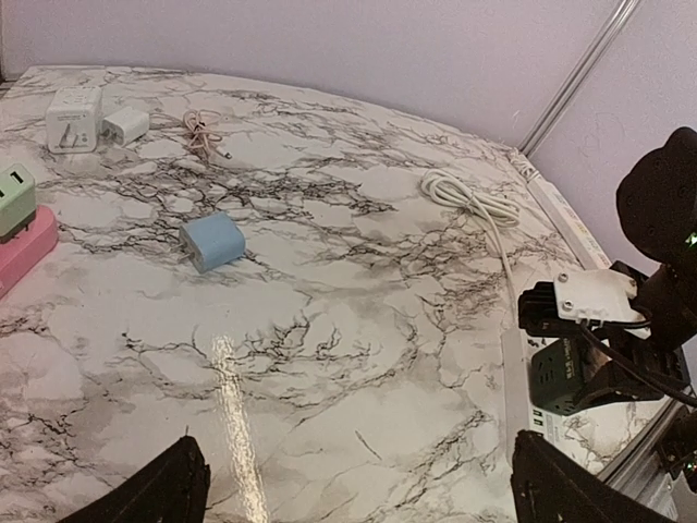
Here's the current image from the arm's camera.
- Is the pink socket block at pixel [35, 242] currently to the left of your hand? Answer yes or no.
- Yes.
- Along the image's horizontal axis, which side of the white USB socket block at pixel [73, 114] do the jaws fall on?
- Right.
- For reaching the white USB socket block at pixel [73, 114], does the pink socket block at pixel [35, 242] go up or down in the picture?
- Up.
